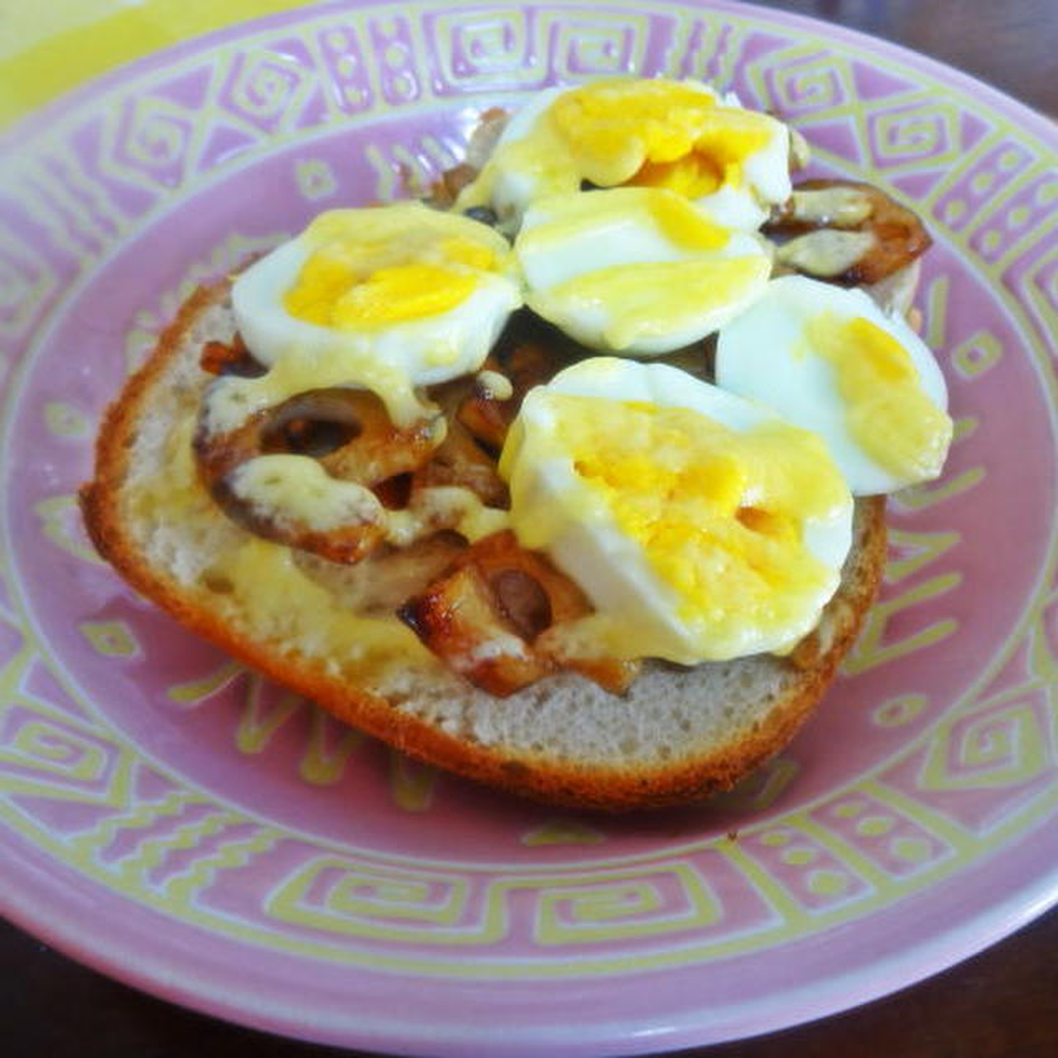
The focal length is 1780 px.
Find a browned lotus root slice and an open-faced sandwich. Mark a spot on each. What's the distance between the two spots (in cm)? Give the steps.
Browned lotus root slice: at (339, 455), depth ≈ 25.1 cm
Open-faced sandwich: at (544, 450), depth ≈ 23.7 cm
Offset across the image ≈ 2.9 cm
Depth offset = 25.1 - 23.7 = 1.4 cm
Straight-line distance = sqrt(offset across the image^2 + depth offset^2) = sqrt(2.9^2 + 1.4^2) = 3.2 cm
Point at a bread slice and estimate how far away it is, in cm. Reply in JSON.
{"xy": [386, 653], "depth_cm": 24.7}
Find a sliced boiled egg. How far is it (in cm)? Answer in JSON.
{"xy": [675, 513], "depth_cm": 23.2}
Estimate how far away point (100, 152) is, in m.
0.322
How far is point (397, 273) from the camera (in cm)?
26.1
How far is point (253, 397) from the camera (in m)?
0.257
